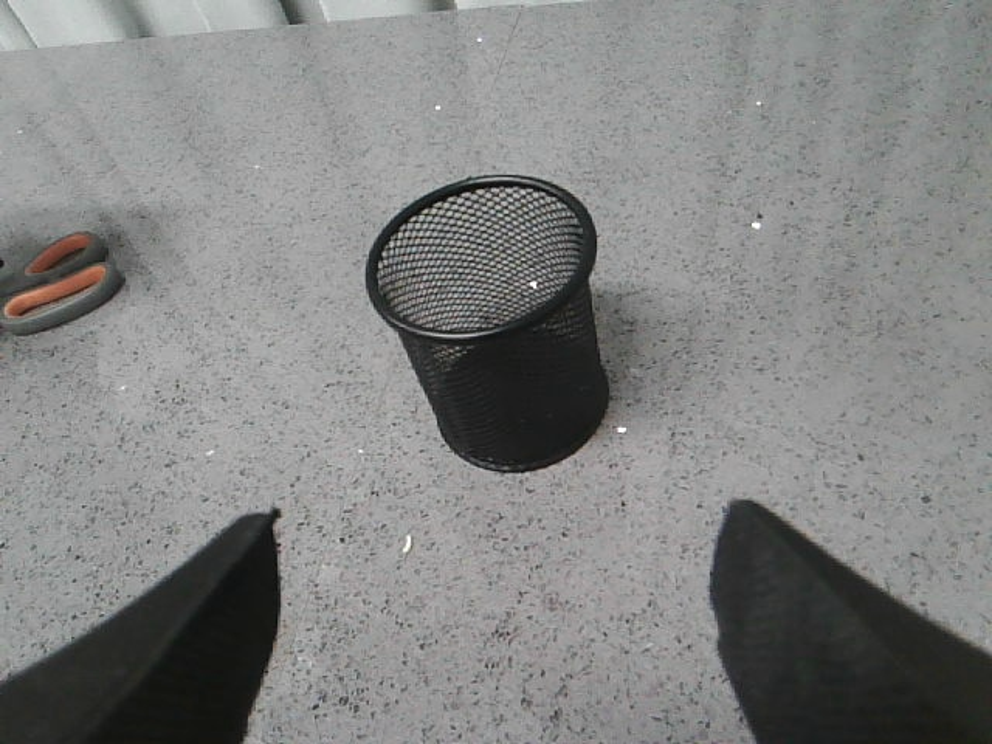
Prompt: My fingers vs the scissors: how far apart, left to right in metres?
Response: 0.259 m left

Prompt: Looking down the gripper's axis, how far ahead of the tips is the scissors in metres?
Response: about 0.359 m

